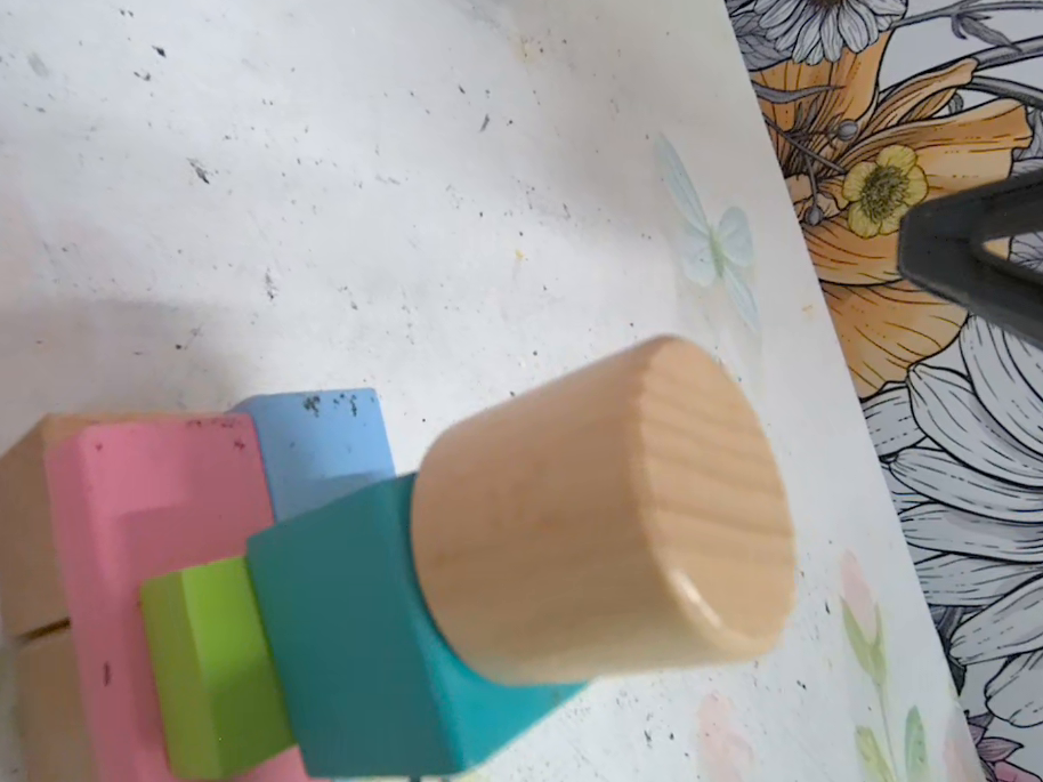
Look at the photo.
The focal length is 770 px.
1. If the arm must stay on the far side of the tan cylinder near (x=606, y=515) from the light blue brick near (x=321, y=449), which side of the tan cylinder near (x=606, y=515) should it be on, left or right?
right
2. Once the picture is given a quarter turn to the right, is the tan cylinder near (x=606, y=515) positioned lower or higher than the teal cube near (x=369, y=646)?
lower
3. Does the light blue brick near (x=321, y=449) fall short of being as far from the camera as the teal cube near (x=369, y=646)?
no
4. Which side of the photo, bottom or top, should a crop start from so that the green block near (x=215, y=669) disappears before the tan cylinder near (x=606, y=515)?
bottom
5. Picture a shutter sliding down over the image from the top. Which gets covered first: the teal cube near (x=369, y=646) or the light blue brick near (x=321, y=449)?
the light blue brick
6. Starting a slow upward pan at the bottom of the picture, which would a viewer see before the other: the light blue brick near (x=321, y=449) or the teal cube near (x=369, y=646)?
the teal cube
